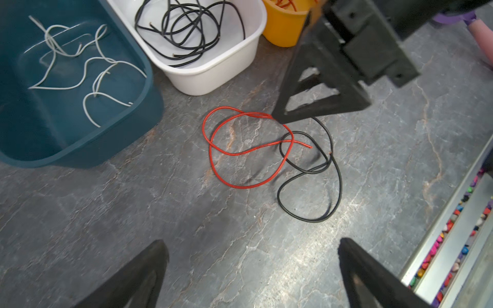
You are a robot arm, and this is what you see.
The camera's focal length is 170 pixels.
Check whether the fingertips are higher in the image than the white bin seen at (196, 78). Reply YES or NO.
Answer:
NO
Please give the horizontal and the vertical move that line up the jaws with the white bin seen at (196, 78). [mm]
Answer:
63 left / 67 up
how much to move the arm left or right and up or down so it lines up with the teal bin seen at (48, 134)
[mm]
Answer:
259 left / 6 up
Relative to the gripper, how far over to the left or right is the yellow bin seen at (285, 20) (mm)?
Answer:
53 right
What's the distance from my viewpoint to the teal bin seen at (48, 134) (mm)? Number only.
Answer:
225
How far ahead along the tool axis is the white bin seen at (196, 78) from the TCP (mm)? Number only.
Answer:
168
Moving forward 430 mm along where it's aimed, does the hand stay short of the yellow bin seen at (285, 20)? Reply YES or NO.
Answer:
NO
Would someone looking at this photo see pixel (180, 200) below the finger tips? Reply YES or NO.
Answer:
NO
